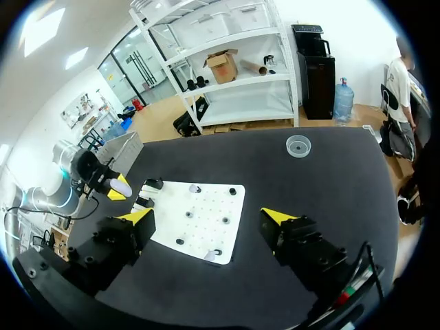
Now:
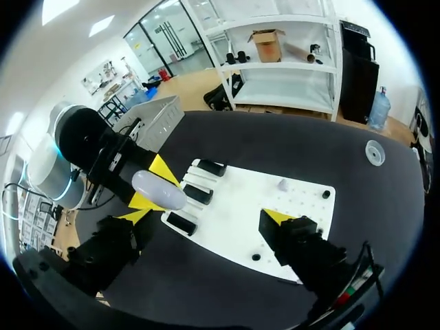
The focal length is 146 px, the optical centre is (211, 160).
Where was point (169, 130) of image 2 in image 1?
[132, 160]
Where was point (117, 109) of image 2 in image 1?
[96, 142]
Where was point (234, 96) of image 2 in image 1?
[199, 119]
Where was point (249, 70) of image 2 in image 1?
[211, 92]
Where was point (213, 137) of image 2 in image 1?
[160, 162]
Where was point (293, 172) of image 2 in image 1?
[210, 178]
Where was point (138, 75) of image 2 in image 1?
[113, 106]
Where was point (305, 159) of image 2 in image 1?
[221, 167]
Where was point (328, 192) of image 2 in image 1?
[233, 189]
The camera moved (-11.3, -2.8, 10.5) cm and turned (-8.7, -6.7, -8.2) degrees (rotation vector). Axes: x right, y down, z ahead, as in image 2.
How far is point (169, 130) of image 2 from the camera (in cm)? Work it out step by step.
Match in image 1: (132, 160)
Lens distortion: too large to triangulate
Estimated depth ≈ 44.9 cm
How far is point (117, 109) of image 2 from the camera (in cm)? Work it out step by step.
Match in image 1: (96, 142)
Lens distortion: too large to triangulate
Estimated depth ≈ 277.9 cm
